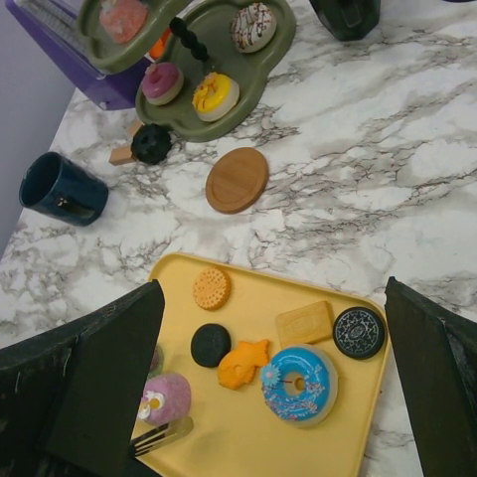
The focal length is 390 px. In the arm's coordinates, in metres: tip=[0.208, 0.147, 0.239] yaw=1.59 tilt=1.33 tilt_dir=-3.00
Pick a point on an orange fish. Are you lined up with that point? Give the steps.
Orange fish: at (238, 367)
Going straight down, the gripper lands at: (399, 360)
Error right in the image ~ -0.153 m
Error up in the image ~ 0.003 m
Image right, in the arm's axes = (cos(yaw), sin(yaw)) = (cos(1.59), sin(1.59)) = (-0.019, 1.000)
Image up, in the arm's axes = (-sin(yaw), cos(yaw)) = (-1.000, -0.019)
Move = error right * image right + error up * image up = -0.153 * (-0.019, 1.000) + 0.003 * (-1.000, -0.019) = (0.000, -0.153) m
New position = tip + move = (0.208, 0.147) + (0.000, -0.153) = (0.208, -0.006) m
Distance to move = sqrt(0.000**2 + (-0.153)**2) = 0.153 m
Lined up (within 0.02 m)? 0.153 >= 0.02, so no
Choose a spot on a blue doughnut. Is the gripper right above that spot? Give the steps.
Blue doughnut: at (307, 406)
Going straight down, the gripper lands at: (399, 360)
Error right in the image ~ -0.074 m
Error up in the image ~ -0.035 m
Image right, in the arm's axes = (cos(yaw), sin(yaw)) = (cos(1.59), sin(1.59)) = (-0.019, 1.000)
Image up, in the arm's axes = (-sin(yaw), cos(yaw)) = (-1.000, -0.019)
Move = error right * image right + error up * image up = -0.074 * (-0.019, 1.000) + (-0.035) * (-1.000, -0.019) = (0.036, -0.073) m
New position = tip + move = (0.208, 0.147) + (0.036, -0.073) = (0.244, 0.074) m
Distance to move = sqrt(0.036**2 + (-0.073)**2) = 0.081 m
Lined up (within 0.02 m)? 0.081 >= 0.02, so no
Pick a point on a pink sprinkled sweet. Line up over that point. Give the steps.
Pink sprinkled sweet: at (165, 402)
Going straight down, the gripper lands at: (399, 360)
Error right in the image ~ -0.230 m
Error up in the image ~ -0.029 m
Image right, in the arm's axes = (cos(yaw), sin(yaw)) = (cos(1.59), sin(1.59)) = (-0.019, 1.000)
Image up, in the arm's axes = (-sin(yaw), cos(yaw)) = (-1.000, -0.019)
Move = error right * image right + error up * image up = -0.230 * (-0.019, 1.000) + (-0.029) * (-1.000, -0.019) = (0.033, -0.229) m
New position = tip + move = (0.208, 0.147) + (0.033, -0.229) = (0.241, -0.082) m
Distance to move = sqrt(0.033**2 + (-0.229)**2) = 0.231 m
Lined up already (within 0.02 m)? 0.231 >= 0.02, so no
